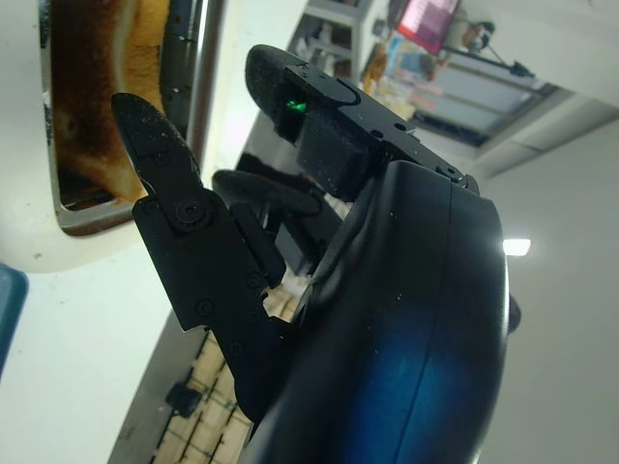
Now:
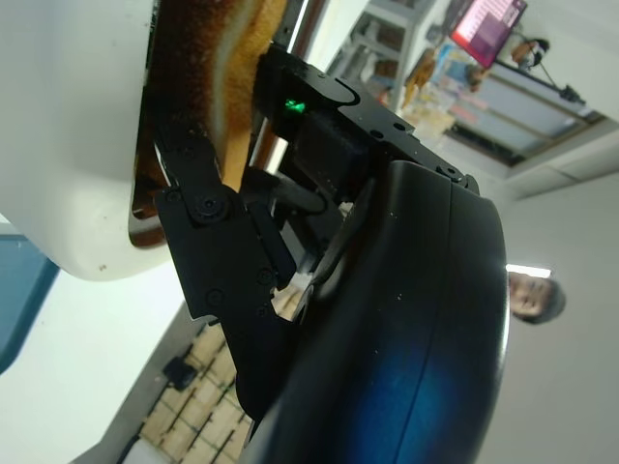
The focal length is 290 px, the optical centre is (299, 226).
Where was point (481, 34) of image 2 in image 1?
[425, 23]
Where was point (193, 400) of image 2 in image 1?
[202, 424]
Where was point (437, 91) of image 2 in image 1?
[394, 83]
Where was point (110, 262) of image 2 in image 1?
[45, 250]
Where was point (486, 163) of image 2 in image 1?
[455, 147]
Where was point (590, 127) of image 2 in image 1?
[545, 98]
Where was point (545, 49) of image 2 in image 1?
[491, 31]
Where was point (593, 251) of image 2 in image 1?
[566, 216]
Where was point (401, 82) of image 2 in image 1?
[357, 79]
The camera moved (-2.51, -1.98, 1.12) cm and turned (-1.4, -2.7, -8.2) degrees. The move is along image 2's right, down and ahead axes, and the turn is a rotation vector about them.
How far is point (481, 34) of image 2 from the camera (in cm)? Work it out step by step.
Match in image 1: (425, 23)
Lens distortion: small
With the camera's turn undone = (425, 23) rotated by (1.4, 2.7, 8.2) degrees = (474, 29)
Shift in x = 474 - 481 = -7 px, too small to triangulate
Depth ≈ 117.0 cm
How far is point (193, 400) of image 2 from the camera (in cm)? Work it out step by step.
Match in image 1: (202, 424)
Lens distortion: small
With the camera's turn undone = (202, 424) rotated by (1.4, 2.7, 8.2) degrees = (193, 396)
Shift in y = 396 - 400 = -4 px, too small to triangulate
Depth ≈ 309.4 cm
